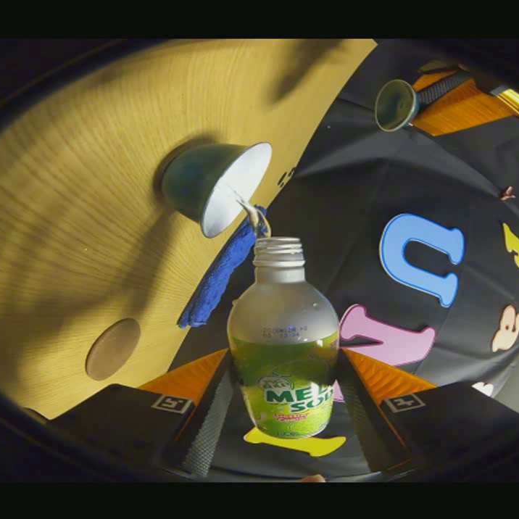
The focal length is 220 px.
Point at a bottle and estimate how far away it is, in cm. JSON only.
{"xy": [282, 327], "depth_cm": 10.6}
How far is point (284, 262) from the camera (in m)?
0.117
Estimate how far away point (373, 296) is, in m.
0.552
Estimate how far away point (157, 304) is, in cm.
25.4
